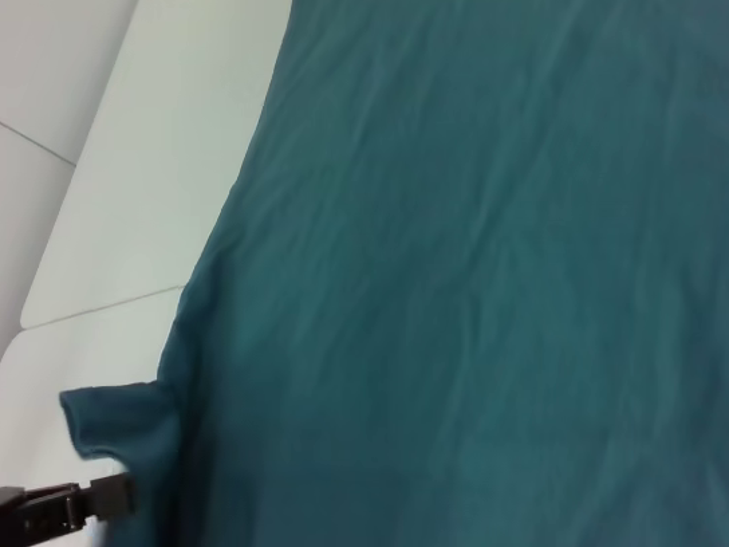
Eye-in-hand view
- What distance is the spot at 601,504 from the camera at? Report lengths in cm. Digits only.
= 32.3
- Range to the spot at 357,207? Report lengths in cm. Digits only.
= 51.8
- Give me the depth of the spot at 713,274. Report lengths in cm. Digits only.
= 33.2
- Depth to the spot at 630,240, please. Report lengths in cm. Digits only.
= 36.6
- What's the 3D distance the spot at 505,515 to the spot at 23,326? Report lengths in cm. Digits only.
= 62.2
